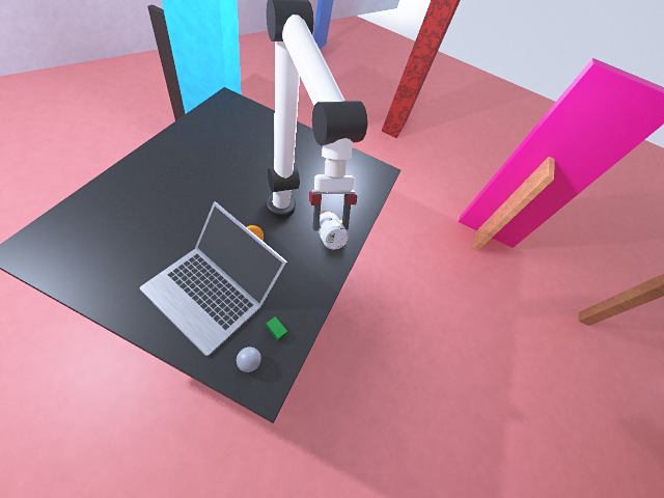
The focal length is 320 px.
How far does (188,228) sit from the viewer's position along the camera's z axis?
43.79 inches

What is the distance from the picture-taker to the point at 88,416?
145.0 centimetres

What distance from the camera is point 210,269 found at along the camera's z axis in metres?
1.033

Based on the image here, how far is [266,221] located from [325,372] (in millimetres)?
990

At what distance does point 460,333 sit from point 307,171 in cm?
144.8

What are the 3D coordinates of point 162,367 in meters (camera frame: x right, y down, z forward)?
(-0.862, 0.603, 1.614)

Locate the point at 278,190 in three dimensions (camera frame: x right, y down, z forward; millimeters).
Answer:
(-184, -202, 1094)

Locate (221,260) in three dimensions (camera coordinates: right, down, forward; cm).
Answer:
(-35.6, 3.8, 102.3)

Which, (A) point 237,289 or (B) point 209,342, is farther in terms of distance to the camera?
(A) point 237,289

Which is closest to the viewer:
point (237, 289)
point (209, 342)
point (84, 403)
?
point (209, 342)

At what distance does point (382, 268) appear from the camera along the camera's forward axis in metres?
2.209

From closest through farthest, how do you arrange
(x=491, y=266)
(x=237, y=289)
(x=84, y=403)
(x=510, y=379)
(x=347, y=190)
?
(x=347, y=190) < (x=237, y=289) < (x=84, y=403) < (x=510, y=379) < (x=491, y=266)

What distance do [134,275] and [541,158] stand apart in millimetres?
2246

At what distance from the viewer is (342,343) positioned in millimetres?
1864

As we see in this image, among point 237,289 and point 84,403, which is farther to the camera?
point 84,403

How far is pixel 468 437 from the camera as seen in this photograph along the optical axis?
1.719m

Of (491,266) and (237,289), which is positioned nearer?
(237,289)

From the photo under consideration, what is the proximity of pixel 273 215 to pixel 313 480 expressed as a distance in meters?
1.249

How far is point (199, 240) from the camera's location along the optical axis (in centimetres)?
104.5

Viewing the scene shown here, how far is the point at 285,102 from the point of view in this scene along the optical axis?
2.875ft

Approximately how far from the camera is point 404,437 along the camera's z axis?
1.658 meters

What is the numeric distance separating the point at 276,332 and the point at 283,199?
1.565 feet

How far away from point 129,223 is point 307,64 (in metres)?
0.809
